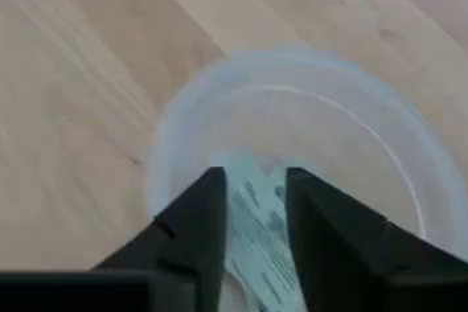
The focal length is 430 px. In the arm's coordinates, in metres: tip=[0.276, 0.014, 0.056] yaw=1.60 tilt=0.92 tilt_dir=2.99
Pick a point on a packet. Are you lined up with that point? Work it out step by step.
Packet: pixel (259, 230)
Where the gripper would land if lowered straight down: (194, 247)
Error right in the image ~ 0.024 m
Error up in the image ~ 0.006 m
Image right, in the arm's axes = (cos(yaw), sin(yaw)) = (cos(1.60), sin(1.60)) = (-0.029, 1.000)
Image up, in the arm's axes = (-sin(yaw), cos(yaw)) = (-1.000, -0.029)
Move = error right * image right + error up * image up = 0.024 * (-0.029, 1.000) + 0.006 * (-1.000, -0.029) = (-0.007, 0.024) m
New position = tip + move = (0.276, 0.014) + (-0.007, 0.024) = (0.269, 0.038) m
Distance to move = sqrt((-0.007)**2 + 0.024**2) = 0.025 m
Lined up (within 0.02 m)? 0.025 >= 0.02, so no
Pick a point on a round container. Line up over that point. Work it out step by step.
Round container: pixel (317, 97)
Where the gripper would land if lowered straight down: (194, 247)
Error right in the image ~ 0.062 m
Error up in the image ~ 0.079 m
Image right, in the arm's axes = (cos(yaw), sin(yaw)) = (cos(1.60), sin(1.60)) = (-0.029, 1.000)
Image up, in the arm's axes = (-sin(yaw), cos(yaw)) = (-1.000, -0.029)
Move = error right * image right + error up * image up = 0.062 * (-0.029, 1.000) + 0.079 * (-1.000, -0.029) = (-0.081, 0.060) m
New position = tip + move = (0.276, 0.014) + (-0.081, 0.060) = (0.195, 0.074) m
Distance to move = sqrt((-0.081)**2 + 0.060**2) = 0.101 m
Lined up before moving (within 0.02 m)? 0.101 >= 0.02, so no
